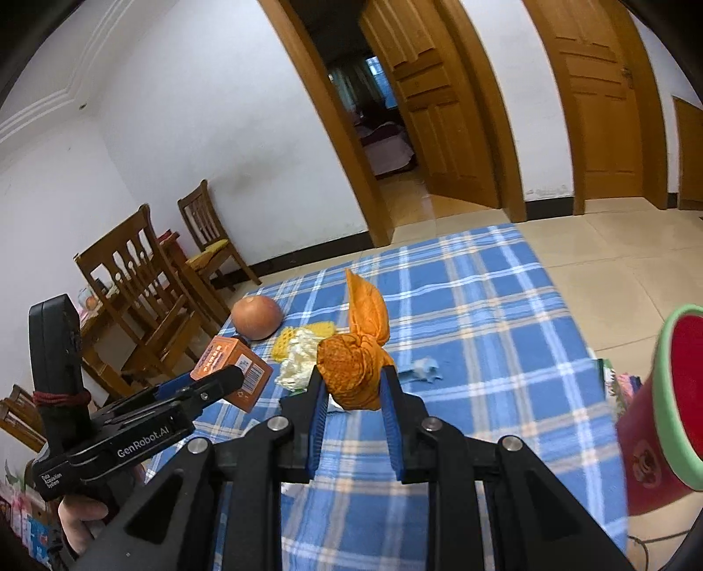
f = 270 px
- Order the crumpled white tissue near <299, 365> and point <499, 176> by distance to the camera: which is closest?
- the crumpled white tissue near <299, 365>
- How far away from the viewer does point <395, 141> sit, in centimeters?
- 277.1 centimeters
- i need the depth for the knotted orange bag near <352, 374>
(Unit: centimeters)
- 11.6 centimeters
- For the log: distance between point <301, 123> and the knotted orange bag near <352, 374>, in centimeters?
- 157.1 centimeters
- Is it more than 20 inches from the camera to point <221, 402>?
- no
